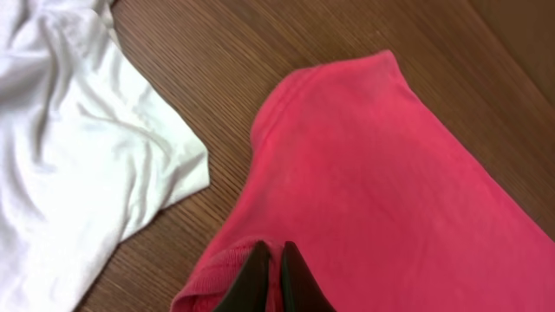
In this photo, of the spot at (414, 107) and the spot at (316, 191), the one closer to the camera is the spot at (316, 191).
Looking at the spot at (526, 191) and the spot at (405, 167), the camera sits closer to the spot at (405, 167).
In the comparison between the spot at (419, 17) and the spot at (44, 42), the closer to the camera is the spot at (44, 42).
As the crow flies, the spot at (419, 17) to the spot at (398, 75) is 9.4 cm.
